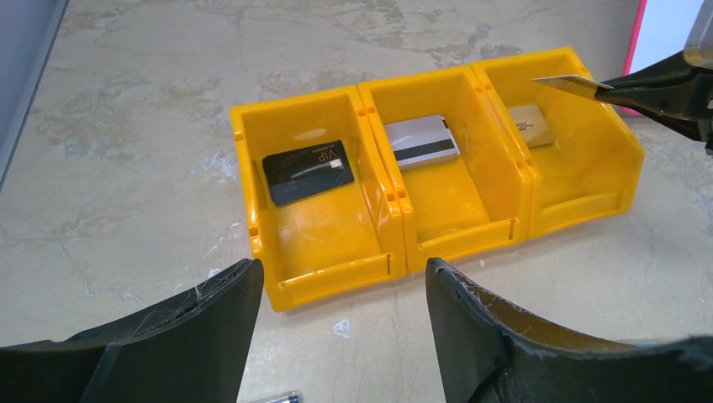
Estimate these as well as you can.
Input: Zoomed in at the bottom of this image and scrolling up, which of the black card at (305, 171) or the thin credit card at (575, 84) comes into view first?
Output: the black card
Input: After turning this image 90 degrees to the left, is the thin credit card at (575, 84) in the bottom or top half?
Output: top
Input: Tap the black card at (305, 171) on its side farthest from the thin credit card at (575, 84). Does it scoot left or right as the camera sees it?
Output: right
